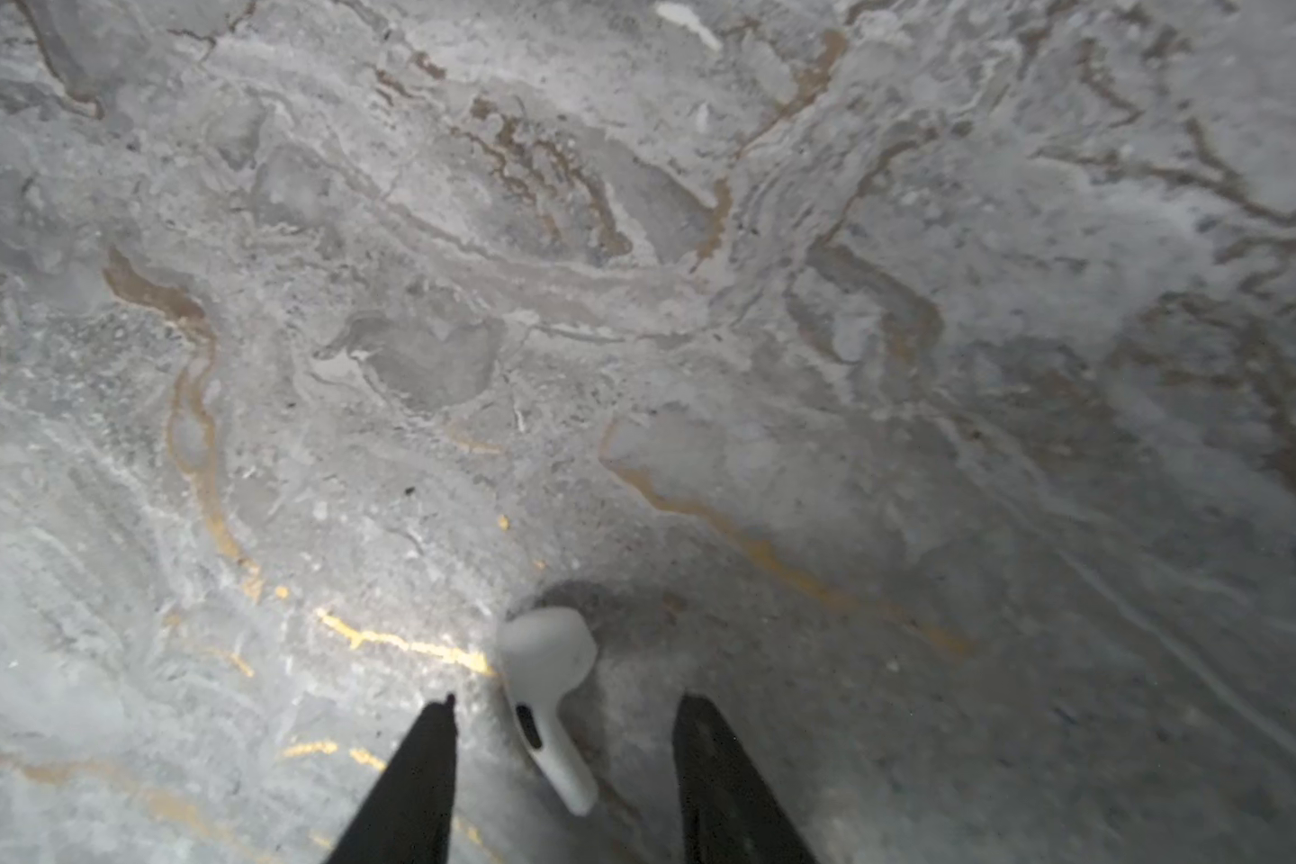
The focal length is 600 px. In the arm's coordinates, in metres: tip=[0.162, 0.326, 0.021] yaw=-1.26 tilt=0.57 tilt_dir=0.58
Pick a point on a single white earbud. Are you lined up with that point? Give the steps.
Single white earbud: at (546, 661)
Where the gripper would land: (573, 701)
Error right in the image: about -0.004 m
Error up in the image: about 0.007 m
Image right, in the arm's axes = (cos(yaw), sin(yaw)) = (cos(-1.26), sin(-1.26)) = (0.306, -0.952)
Image up, in the arm's axes = (-sin(yaw), cos(yaw)) = (0.952, 0.306)
Move = error right * image right + error up * image up = -0.004 * (0.306, -0.952) + 0.007 * (0.952, 0.306) = (0.005, 0.006) m
Target = tip + move = (0.162, 0.326) + (0.005, 0.006) = (0.167, 0.332) m
Length of the move = sqrt(0.005^2 + 0.006^2) = 0.008 m
Lined up (within 0.02 m)? 0.008 < 0.02, so yes
